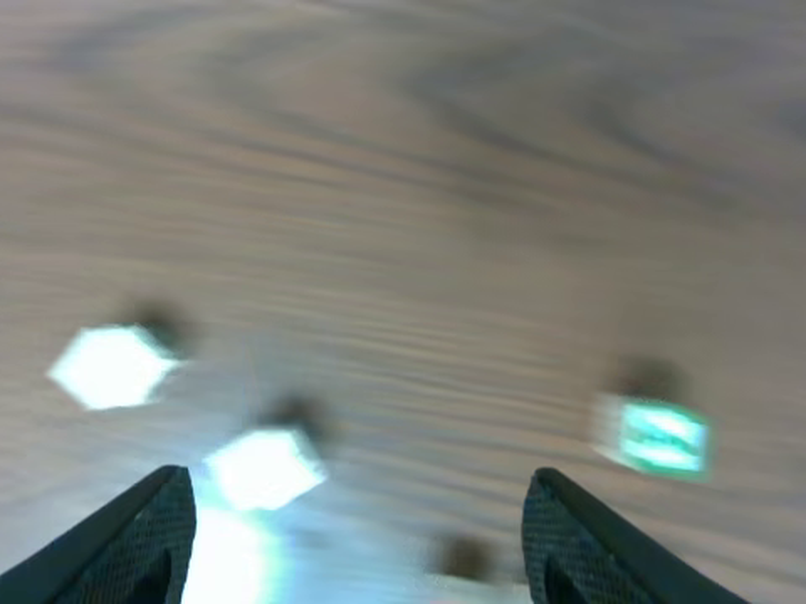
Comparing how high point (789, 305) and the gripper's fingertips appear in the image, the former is higher.
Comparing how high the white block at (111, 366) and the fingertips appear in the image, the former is higher.
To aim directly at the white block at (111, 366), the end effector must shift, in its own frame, down.
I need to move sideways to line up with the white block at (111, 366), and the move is 12.0 cm left.
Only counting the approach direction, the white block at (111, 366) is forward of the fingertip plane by 15.7 cm.
